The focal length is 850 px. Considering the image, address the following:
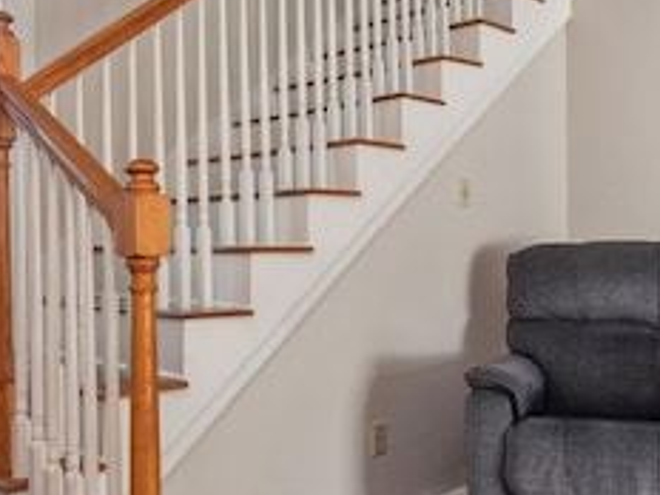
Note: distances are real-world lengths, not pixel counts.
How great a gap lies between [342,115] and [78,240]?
153 cm

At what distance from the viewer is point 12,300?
2084 mm

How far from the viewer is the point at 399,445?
3097mm

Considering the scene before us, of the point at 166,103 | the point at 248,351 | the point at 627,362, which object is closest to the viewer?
the point at 248,351

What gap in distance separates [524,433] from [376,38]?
1.58 m

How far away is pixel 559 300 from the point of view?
3.04 m

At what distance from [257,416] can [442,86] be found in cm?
141

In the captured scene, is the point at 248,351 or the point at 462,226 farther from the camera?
the point at 462,226

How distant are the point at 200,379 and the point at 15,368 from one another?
52cm

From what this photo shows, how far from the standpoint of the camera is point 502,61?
3451 mm

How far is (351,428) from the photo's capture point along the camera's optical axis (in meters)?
2.90

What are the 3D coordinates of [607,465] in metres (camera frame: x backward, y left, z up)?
(-2.39, -0.78, -0.62)

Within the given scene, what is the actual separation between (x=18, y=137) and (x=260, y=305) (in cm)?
83

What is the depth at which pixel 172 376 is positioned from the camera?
7.58 feet

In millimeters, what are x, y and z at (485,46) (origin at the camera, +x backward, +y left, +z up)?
(-3380, -600, 776)

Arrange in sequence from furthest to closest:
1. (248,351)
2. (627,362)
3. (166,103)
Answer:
1. (166,103)
2. (627,362)
3. (248,351)

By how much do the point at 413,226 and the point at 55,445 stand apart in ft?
5.43

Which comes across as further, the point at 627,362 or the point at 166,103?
the point at 166,103

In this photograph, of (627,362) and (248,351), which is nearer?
(248,351)

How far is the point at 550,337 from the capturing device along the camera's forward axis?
301 cm

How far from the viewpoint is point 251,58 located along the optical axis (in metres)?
3.83

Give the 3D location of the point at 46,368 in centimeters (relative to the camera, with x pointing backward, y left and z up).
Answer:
(-188, 64, -27)

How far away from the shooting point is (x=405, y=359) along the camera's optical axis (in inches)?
122
